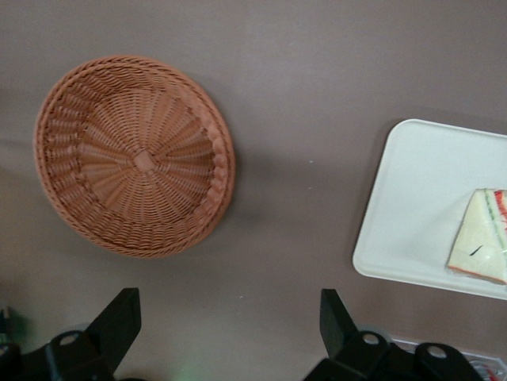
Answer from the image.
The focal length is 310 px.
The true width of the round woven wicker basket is 0.293 metres.
